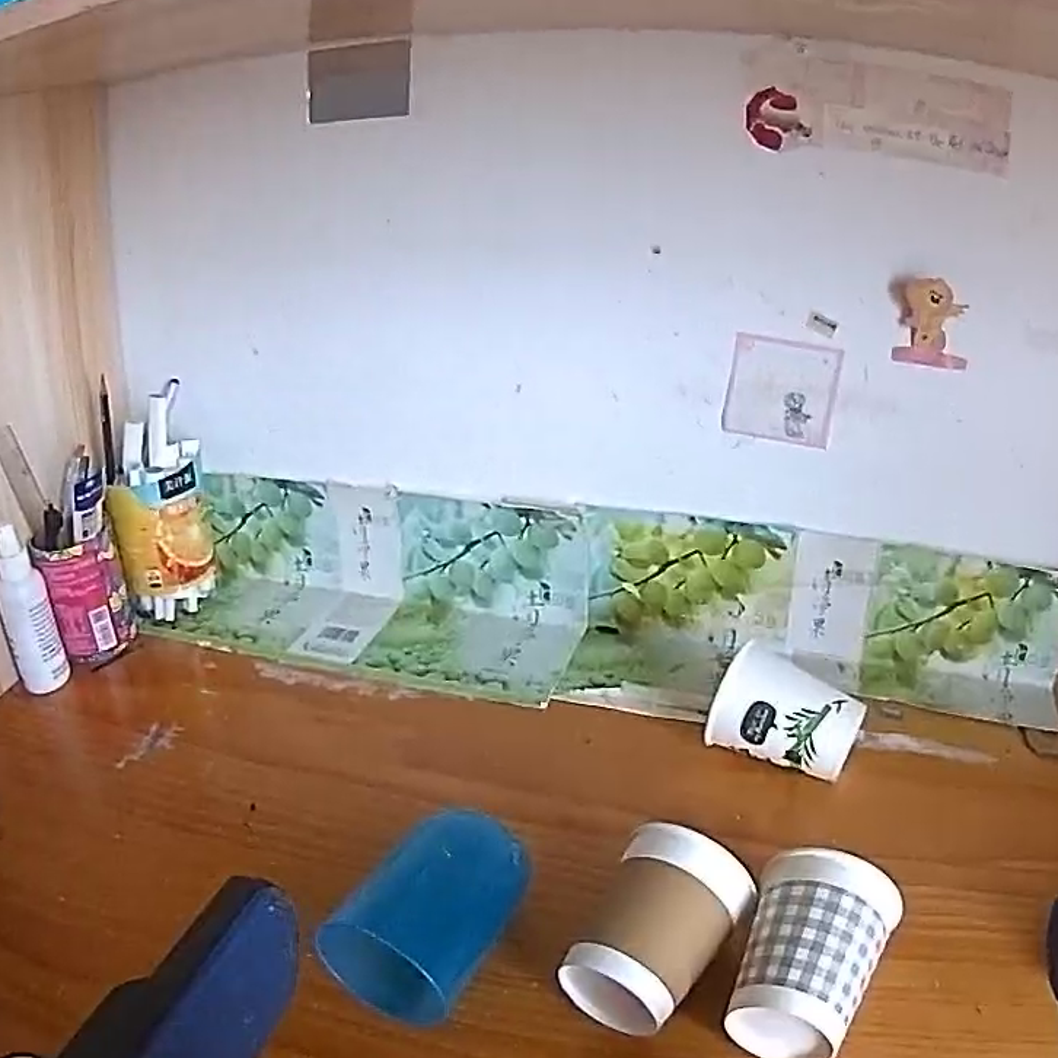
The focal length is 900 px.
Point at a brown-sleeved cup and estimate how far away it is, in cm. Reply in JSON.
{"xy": [681, 891], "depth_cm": 38.8}
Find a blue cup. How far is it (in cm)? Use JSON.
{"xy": [414, 930], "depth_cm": 36.4}
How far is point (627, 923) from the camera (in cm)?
37.7
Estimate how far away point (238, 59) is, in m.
0.501
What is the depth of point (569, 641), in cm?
67.0
